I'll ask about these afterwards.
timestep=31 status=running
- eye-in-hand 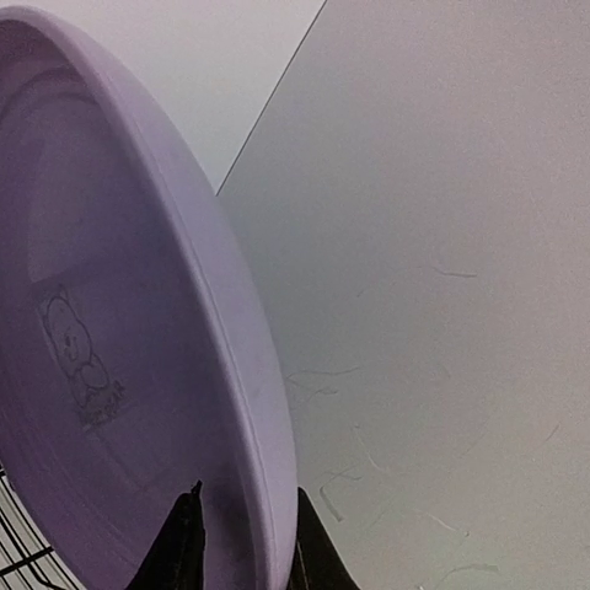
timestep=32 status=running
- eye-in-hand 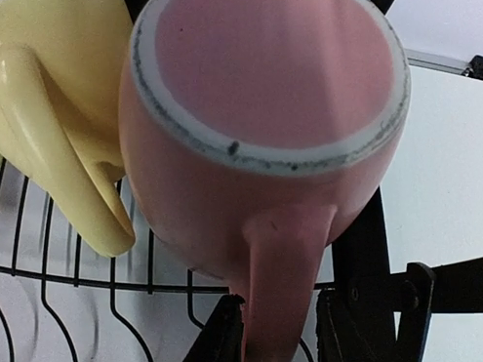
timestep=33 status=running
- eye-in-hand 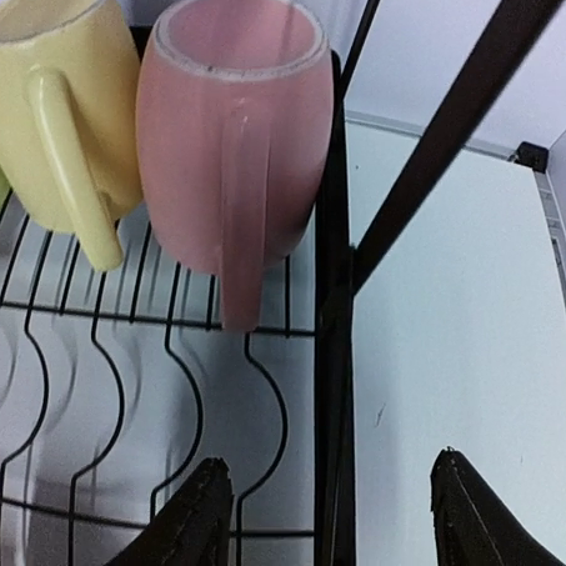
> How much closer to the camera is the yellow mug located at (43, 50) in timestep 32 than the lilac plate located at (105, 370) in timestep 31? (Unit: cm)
5.5
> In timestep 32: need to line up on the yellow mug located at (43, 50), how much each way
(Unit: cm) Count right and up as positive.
(-6.0, 7.7)
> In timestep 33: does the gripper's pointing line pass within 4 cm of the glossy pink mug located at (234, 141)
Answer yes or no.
no
